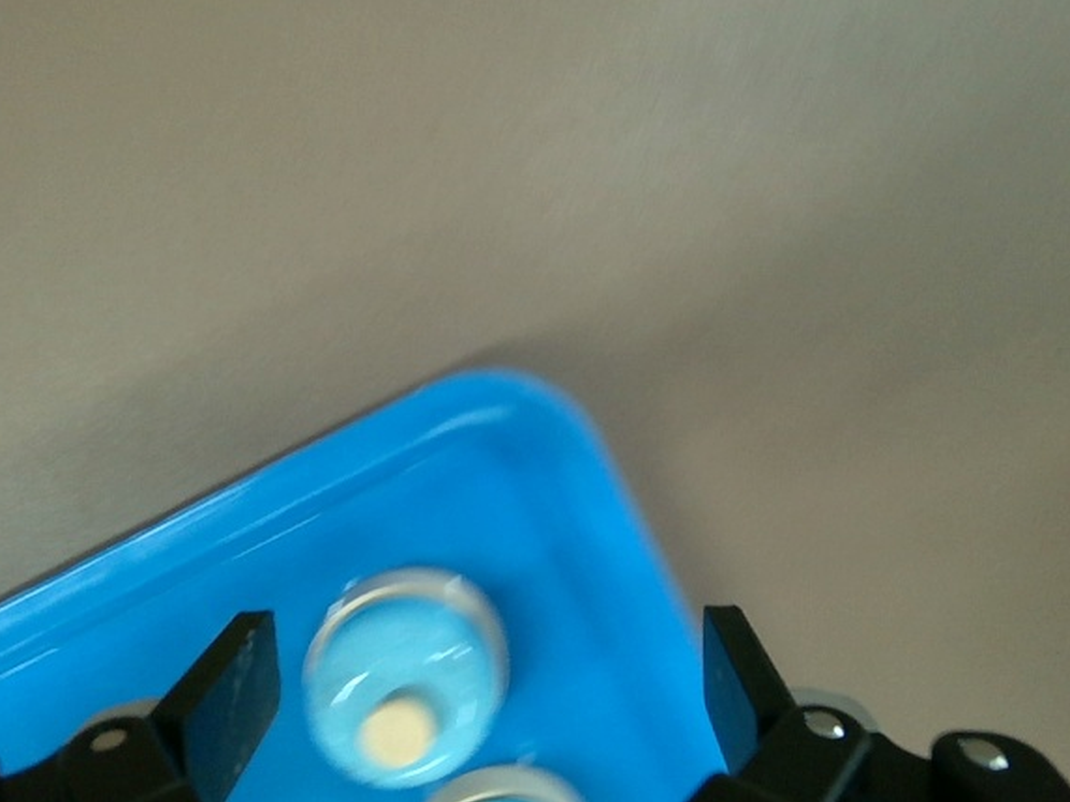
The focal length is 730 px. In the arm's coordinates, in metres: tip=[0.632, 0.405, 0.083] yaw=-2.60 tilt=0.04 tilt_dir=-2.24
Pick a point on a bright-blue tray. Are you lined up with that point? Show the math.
Bright-blue tray: at (481, 477)
Spot straight below the gripper: (493, 510)
Gap right in the image ≈ -0.004 m
Gap up in the image ≈ 0.011 m
Image right, in the arm's axes = (cos(yaw), sin(yaw)) = (cos(-2.60), sin(-2.60)) = (-0.857, -0.516)
Image up, in the arm's axes = (-sin(yaw), cos(yaw)) = (0.516, -0.857)
Move = gap right × image right + gap up × image up = -0.004 × (-0.857, -0.516) + 0.011 × (0.516, -0.857) = (0.009, -0.007) m
Target = tip + move = (0.632, 0.405) + (0.009, -0.007) = (0.641, 0.398) m
Length of the move = √(0.009² + (-0.007)²) = 0.011 m
Lined up (within 0.02 m)? 0.011 < 0.02, so yes
